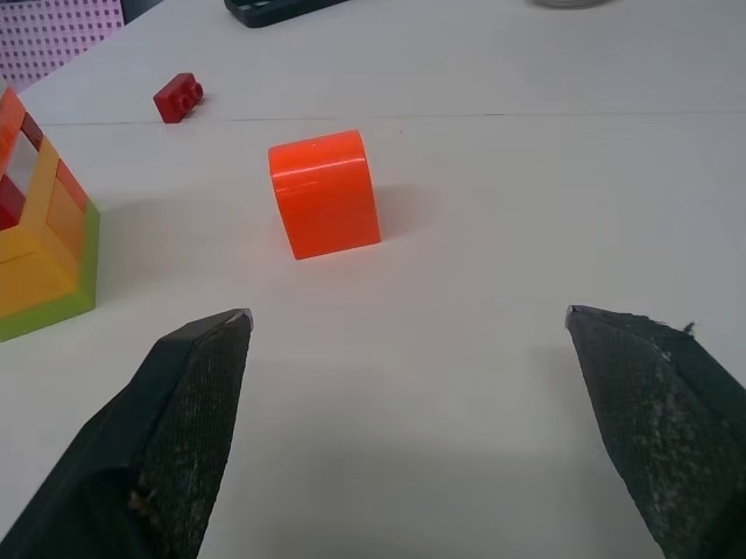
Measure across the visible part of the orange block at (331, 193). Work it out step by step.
Real size: about 3.3 cm
Edges: (277, 204), (372, 185)
Size in pixels = sqrt((372 - 277)^2 + (204 - 185)^2) = 97 px
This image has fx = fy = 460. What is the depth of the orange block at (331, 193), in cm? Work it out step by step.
Distance from the camera = focal length * real size / size in pixels = 460 * 3.3 / 97 = 15.6 cm
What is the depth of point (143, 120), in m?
0.268
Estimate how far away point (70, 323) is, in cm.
15.6
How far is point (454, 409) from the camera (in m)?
0.111
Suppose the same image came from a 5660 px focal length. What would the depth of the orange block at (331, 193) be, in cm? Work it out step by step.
Distance from the camera = focal length * real size / size in pixels = 5660 * 3.3 / 97 = 192.6 cm
